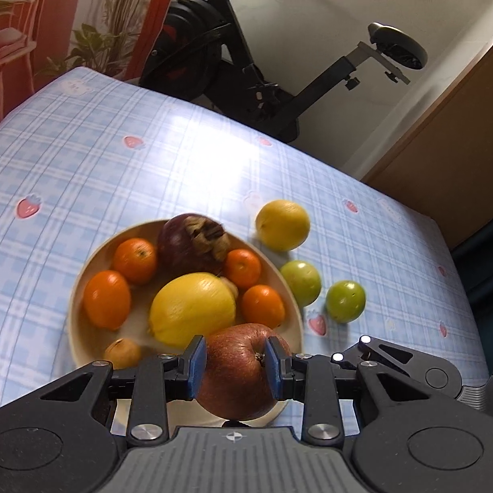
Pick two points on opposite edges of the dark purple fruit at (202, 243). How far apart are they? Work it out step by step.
Physical size ≈ 6.0 cm
Edges: (156, 246), (230, 242)
Size in the image = √((230 - 156)² + (246 - 242)²) = 74 px
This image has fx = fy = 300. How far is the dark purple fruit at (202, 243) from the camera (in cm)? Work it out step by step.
Depth = focal length · physical size / size in the image = 300 · 6.0 / 74 = 24.3 cm
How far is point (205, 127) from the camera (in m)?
0.41
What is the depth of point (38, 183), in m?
0.25
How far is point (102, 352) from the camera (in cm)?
19.9
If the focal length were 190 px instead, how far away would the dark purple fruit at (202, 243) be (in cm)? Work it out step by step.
Depth = focal length · physical size / size in the image = 190 · 6.0 / 74 = 15.4 cm
